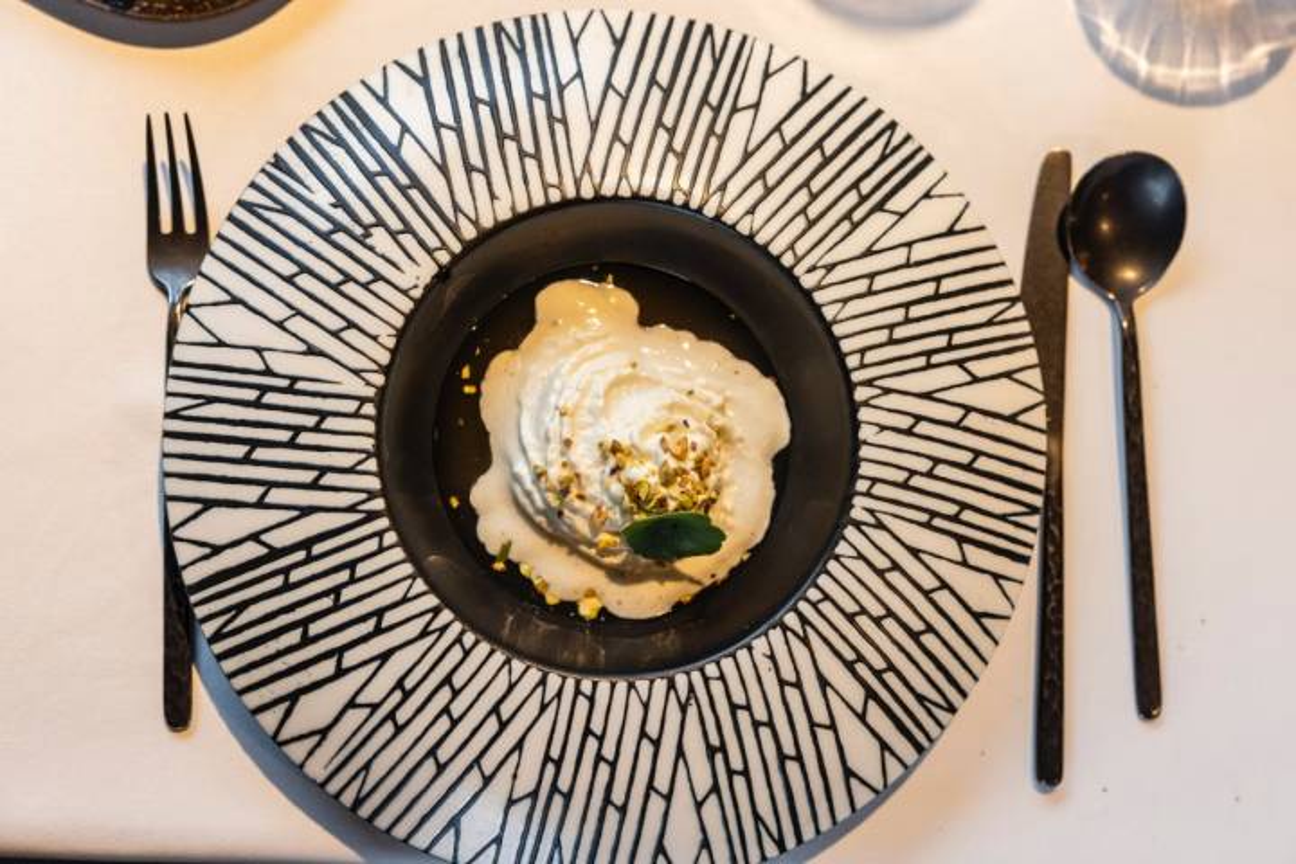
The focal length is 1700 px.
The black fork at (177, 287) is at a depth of 58.5 cm.
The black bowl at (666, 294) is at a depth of 61.7 cm.
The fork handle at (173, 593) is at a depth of 58.5 cm.
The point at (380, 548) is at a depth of 57.4 cm.
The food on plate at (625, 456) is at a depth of 59.5 cm.
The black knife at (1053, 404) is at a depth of 61.4 cm.
